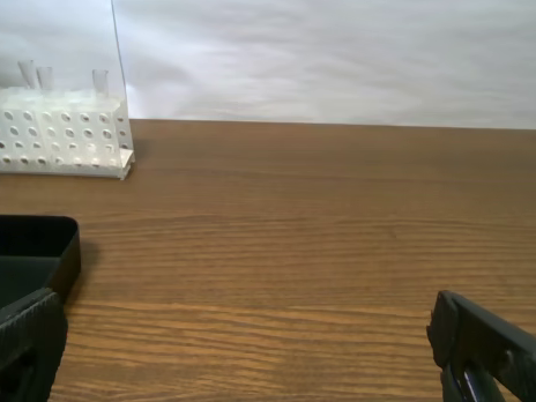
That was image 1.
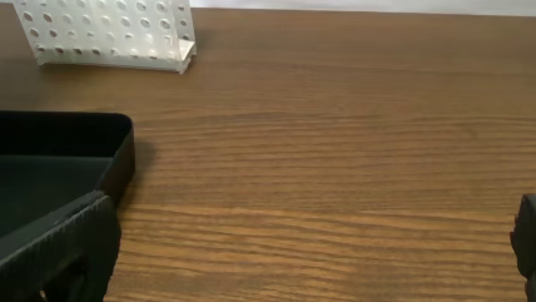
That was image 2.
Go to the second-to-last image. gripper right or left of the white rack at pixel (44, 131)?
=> Right.
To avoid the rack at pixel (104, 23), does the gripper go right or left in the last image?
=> Right.
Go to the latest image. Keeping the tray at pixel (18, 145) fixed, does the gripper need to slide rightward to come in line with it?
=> No.
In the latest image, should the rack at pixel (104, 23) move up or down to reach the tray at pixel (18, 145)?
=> Down.
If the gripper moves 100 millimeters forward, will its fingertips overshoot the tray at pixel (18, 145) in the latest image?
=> No.
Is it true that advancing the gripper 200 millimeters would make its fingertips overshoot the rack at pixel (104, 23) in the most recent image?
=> No.
